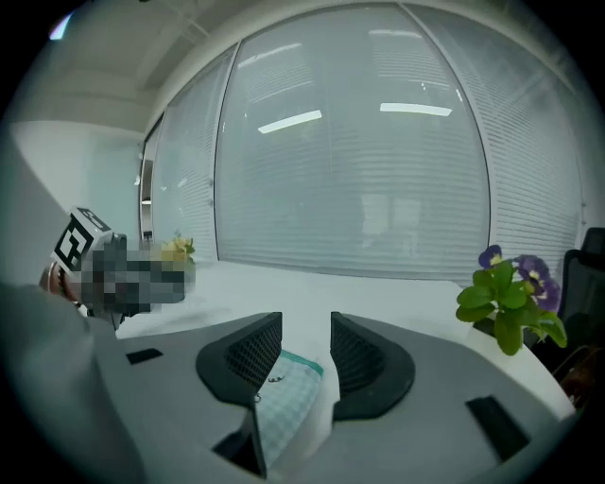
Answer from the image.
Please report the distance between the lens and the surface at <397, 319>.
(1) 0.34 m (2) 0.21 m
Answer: (2)
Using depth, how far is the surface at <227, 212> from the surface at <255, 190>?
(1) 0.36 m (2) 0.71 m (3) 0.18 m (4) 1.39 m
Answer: (3)
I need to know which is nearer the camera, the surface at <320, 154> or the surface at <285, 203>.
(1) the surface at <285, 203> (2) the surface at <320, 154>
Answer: (2)
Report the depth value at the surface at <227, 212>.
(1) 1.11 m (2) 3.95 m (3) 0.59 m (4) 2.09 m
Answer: (3)
